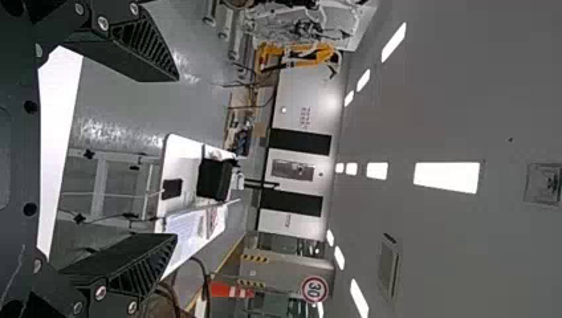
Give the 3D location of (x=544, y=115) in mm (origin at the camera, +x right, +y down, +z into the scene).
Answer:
(1685, -268, 1825)

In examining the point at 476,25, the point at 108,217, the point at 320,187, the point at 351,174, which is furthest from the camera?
the point at 320,187

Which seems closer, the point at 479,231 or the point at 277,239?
the point at 479,231

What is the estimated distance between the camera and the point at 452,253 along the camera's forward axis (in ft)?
8.45

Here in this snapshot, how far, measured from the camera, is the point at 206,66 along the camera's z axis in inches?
134.60

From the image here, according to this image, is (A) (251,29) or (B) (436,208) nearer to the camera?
(B) (436,208)

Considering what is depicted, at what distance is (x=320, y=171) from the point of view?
364.02 inches

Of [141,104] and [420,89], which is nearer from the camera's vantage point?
[141,104]

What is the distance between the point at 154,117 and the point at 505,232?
279.3 centimetres

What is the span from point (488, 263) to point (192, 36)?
3.31 metres

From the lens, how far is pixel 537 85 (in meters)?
1.91

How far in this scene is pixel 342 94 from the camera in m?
9.23

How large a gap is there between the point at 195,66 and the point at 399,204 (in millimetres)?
3120

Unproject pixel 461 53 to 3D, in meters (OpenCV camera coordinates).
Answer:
(1.831, -1.058, 2.889)

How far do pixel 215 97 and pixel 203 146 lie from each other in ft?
8.13

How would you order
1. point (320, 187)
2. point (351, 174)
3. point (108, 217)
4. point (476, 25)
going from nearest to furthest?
1. point (108, 217)
2. point (476, 25)
3. point (351, 174)
4. point (320, 187)

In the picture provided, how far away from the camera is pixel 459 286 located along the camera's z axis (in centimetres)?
241.6

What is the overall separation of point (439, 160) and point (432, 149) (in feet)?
0.70

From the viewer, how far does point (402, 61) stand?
4.59 meters

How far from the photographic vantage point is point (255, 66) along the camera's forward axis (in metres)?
5.68

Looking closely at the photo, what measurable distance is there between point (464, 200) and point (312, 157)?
6806mm

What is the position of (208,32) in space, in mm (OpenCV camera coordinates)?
(-859, -1478, 3370)

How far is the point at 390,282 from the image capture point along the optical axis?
12.495ft
